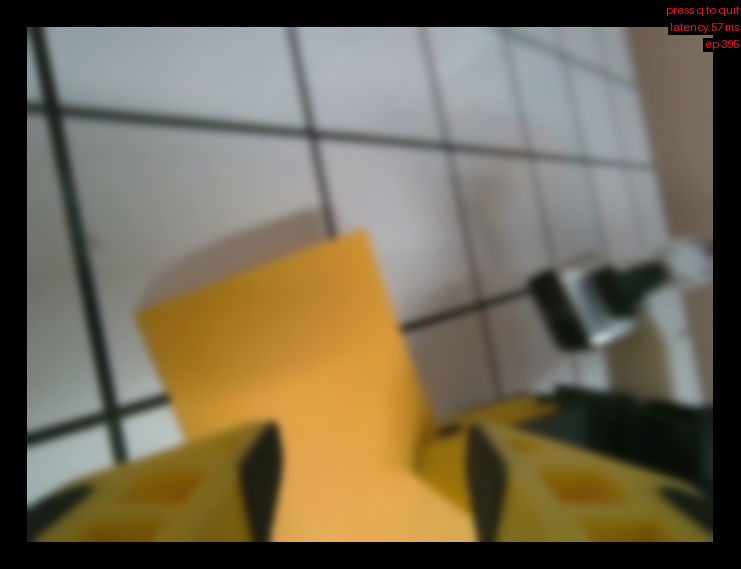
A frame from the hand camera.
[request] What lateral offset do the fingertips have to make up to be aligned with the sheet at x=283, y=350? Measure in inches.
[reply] Left 1.4 inches.
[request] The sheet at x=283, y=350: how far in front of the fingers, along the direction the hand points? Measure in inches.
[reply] 2.8 inches.
